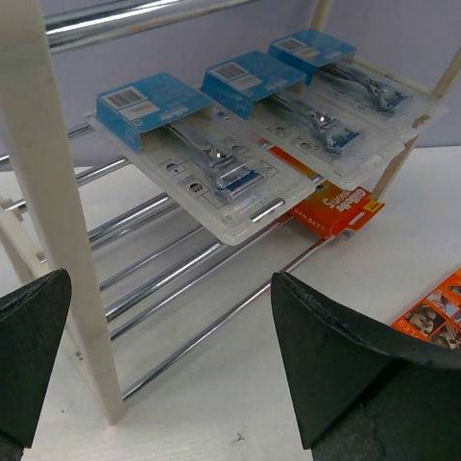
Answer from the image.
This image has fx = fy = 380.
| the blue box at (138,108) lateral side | left |
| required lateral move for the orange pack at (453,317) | right |
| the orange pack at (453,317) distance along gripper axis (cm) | 12 |
